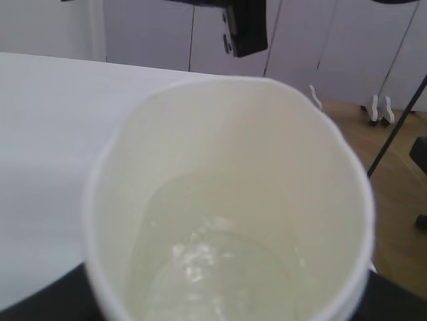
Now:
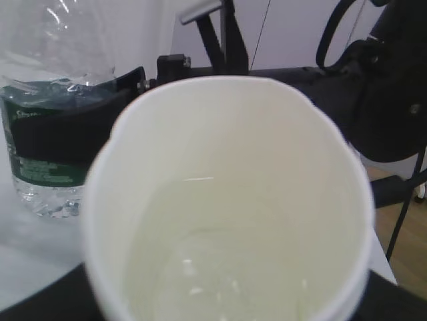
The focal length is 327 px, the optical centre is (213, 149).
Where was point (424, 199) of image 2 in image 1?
[378, 122]
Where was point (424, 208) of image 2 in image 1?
[378, 130]
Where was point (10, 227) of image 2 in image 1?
out of view
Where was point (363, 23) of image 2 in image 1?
out of view
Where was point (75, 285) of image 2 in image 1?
on the gripper
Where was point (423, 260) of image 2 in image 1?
[381, 177]
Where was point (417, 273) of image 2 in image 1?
[377, 190]
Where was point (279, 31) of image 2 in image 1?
out of view
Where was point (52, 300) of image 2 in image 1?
on the gripper
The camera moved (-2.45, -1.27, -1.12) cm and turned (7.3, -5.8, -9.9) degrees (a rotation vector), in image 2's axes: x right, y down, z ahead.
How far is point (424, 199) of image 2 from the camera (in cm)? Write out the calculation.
Match in image 1: (378, 122)
Lens distortion: small
With the camera's turn undone = (378, 122) rotated by (-7.3, 5.8, 9.9) degrees = (421, 197)
Disparity in x = 421 - 424 = -3 px, too small to triangulate
Depth: about 199.1 cm
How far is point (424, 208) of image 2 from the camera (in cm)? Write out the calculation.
Match in image 1: (378, 130)
Lens distortion: small
With the camera's turn undone = (378, 130) rotated by (-7.3, 5.8, 9.9) degrees = (420, 205)
Disparity in x = 420 - 424 = -4 px, too small to triangulate
Depth: about 190.0 cm
